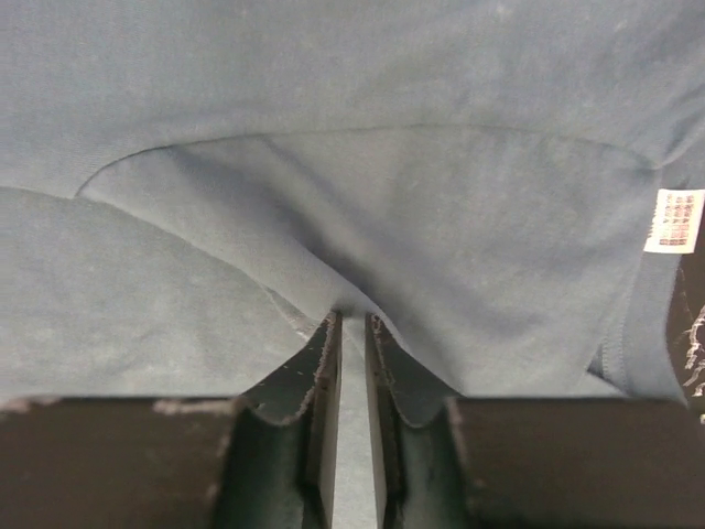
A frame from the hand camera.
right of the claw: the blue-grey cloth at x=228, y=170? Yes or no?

no

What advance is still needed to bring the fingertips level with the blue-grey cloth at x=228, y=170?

45 mm

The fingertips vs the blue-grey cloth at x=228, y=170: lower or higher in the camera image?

lower

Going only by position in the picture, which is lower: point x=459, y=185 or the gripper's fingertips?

the gripper's fingertips

